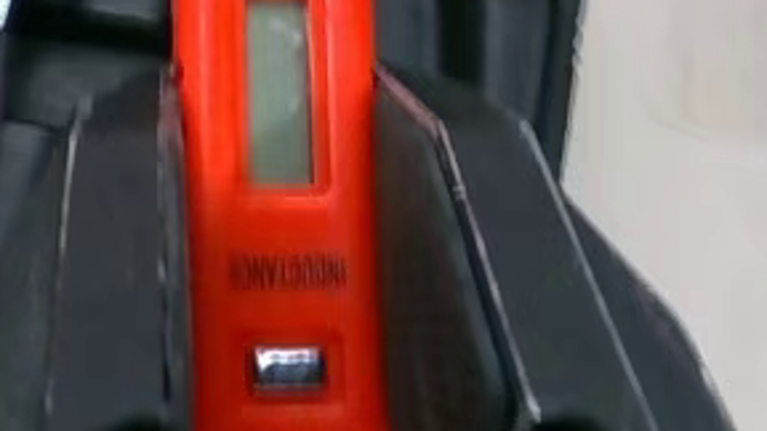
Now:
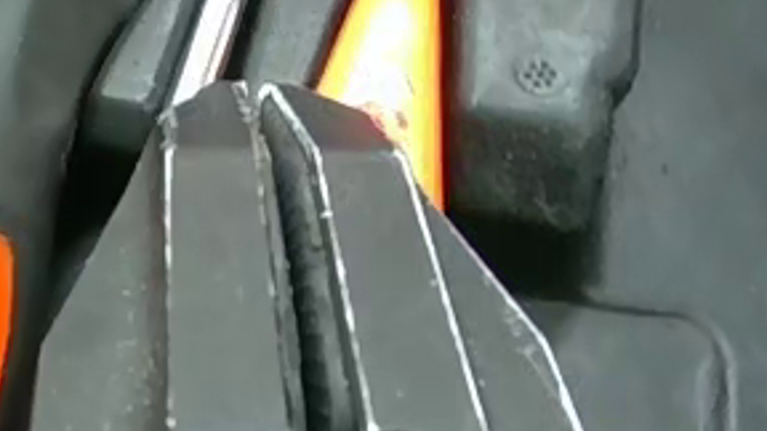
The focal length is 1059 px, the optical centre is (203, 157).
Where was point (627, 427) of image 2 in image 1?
hidden
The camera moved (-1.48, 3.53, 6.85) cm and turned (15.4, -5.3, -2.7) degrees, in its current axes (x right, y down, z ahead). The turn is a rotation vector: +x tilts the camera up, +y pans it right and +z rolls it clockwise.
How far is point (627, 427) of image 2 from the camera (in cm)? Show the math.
Match in image 1: hidden, so can't triangulate
Estimated depth ≈ 10.5 cm
